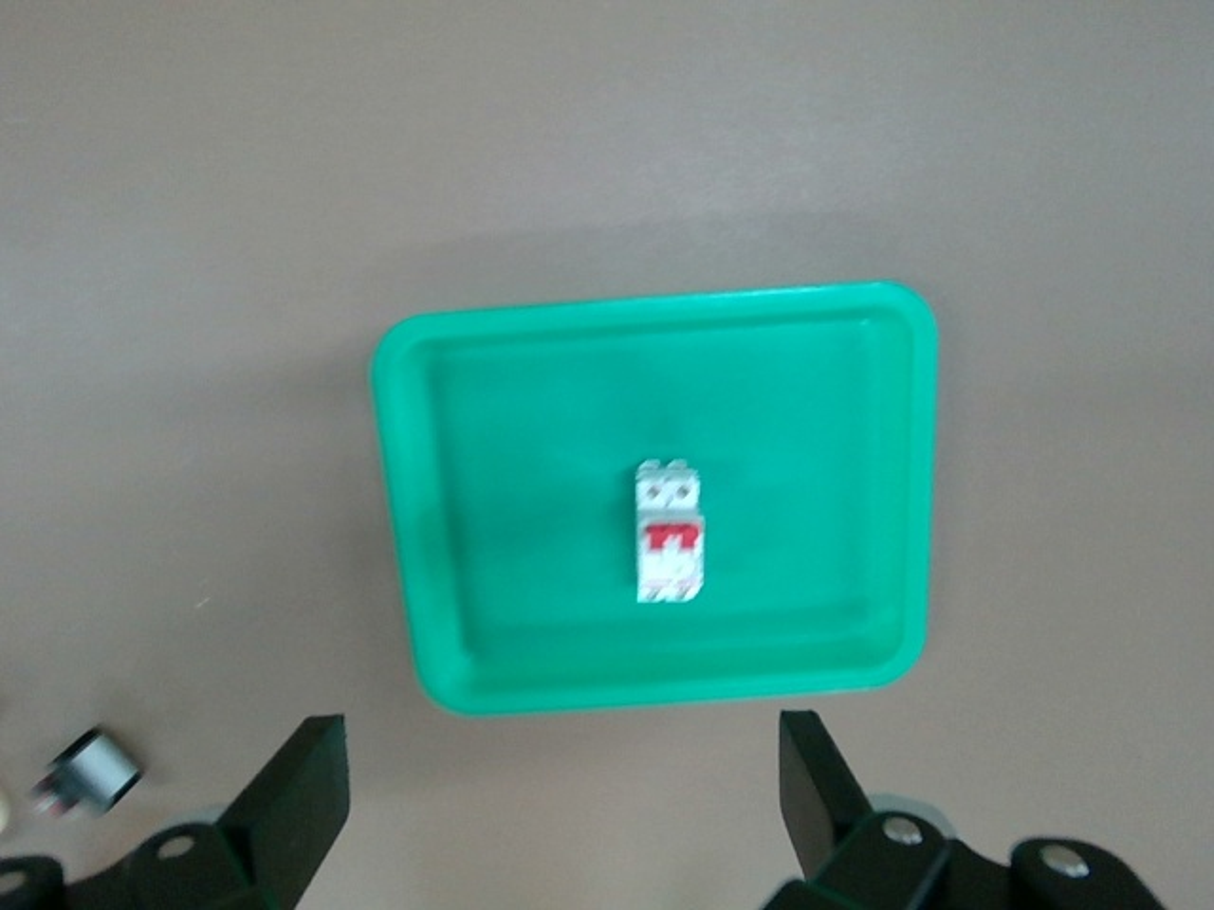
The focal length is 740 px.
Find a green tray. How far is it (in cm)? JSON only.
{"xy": [793, 393], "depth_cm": 46.1}
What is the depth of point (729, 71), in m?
0.414
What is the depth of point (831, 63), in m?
0.413
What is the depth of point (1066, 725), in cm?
52.1
